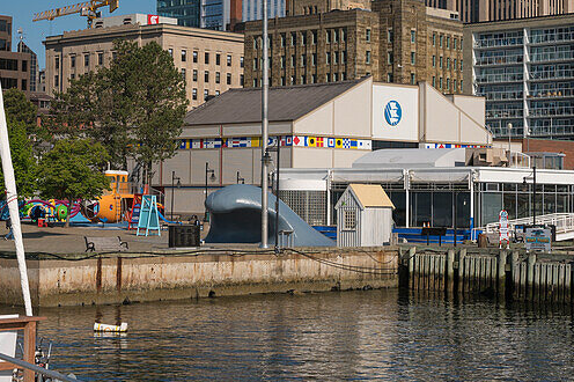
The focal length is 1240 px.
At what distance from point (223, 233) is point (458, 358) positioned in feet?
105

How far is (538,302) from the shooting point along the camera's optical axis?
6373 centimetres

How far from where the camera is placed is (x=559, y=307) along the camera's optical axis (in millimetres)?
61781

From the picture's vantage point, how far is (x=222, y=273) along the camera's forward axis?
201 ft

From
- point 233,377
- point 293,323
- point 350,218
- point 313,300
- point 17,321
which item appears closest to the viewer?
point 17,321

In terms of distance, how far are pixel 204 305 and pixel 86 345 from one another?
50.4ft

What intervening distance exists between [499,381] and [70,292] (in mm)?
23212

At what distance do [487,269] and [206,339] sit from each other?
2654 centimetres

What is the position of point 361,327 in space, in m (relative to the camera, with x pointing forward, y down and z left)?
(51.41, 5.56, -3.05)

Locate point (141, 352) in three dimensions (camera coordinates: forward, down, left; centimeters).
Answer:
(4094, 530, 478)

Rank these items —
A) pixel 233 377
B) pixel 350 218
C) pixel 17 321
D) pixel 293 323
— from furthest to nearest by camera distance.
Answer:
1. pixel 350 218
2. pixel 293 323
3. pixel 233 377
4. pixel 17 321

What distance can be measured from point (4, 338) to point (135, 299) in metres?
34.5

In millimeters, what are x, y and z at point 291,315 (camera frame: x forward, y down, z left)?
(54549, 5418, -163)

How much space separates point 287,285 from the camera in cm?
6476

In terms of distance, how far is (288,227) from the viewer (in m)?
70.9

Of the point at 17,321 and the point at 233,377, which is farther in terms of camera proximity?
the point at 233,377

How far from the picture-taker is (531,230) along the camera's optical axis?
7942 cm

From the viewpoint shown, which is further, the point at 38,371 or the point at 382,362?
the point at 382,362

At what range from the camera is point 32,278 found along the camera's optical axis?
176ft

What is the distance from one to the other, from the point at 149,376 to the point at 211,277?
24971 mm

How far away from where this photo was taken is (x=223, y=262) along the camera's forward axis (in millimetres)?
61663

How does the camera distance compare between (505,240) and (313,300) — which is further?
(505,240)

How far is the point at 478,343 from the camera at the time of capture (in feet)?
154
